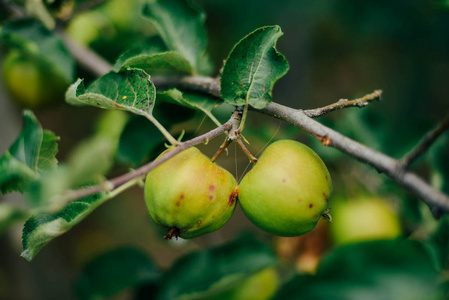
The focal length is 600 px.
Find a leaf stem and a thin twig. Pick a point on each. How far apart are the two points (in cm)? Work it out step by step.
Leaf stem: pixel (162, 130), depth: about 34.3 cm
Thin twig: pixel (343, 104), depth: about 33.9 cm
Gap in the image plane: about 10.4 cm
Depth gap = 34.3 - 33.9 = 0.4 cm
Straight-line distance = sqrt(gap in the image plane^2 + depth gap^2) = sqrt(10.4^2 + 0.4^2) = 10.4 cm
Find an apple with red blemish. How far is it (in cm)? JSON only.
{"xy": [286, 189], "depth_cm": 32.6}
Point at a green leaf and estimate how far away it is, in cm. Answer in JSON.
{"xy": [120, 95], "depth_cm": 36.0}
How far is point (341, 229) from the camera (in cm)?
53.1
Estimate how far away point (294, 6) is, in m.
0.654
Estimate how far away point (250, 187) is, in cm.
33.4
